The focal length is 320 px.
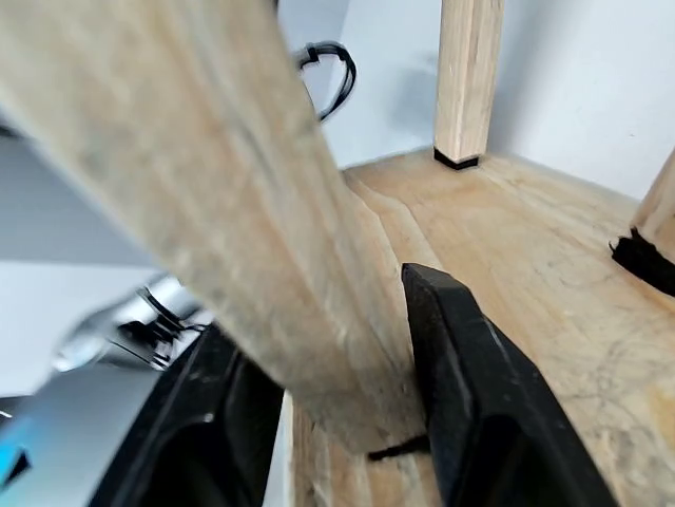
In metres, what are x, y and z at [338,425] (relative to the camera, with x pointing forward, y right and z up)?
(0.069, -0.001, -0.035)

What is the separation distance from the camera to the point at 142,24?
4.0 cm

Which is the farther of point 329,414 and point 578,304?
point 578,304

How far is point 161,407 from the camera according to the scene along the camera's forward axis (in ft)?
0.185

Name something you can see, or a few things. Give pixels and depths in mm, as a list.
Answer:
- seat underside [548,275]: 133 mm

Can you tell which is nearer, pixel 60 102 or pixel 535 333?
pixel 60 102

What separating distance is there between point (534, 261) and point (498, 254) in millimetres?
15

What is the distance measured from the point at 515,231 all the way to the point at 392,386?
12.9 centimetres

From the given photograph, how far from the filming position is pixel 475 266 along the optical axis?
0.145 m

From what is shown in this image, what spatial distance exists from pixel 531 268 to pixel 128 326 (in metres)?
0.329

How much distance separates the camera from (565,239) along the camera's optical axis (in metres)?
0.151

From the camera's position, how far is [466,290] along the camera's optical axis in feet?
0.234

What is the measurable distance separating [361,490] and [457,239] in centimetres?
12.3

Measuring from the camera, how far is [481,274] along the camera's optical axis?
0.459 feet

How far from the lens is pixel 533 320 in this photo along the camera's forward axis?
116 millimetres

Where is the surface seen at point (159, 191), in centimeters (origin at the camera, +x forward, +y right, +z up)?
(4.8, -2.8, 1.1)

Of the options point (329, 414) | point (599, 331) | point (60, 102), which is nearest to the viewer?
point (60, 102)

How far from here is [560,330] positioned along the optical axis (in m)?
0.111
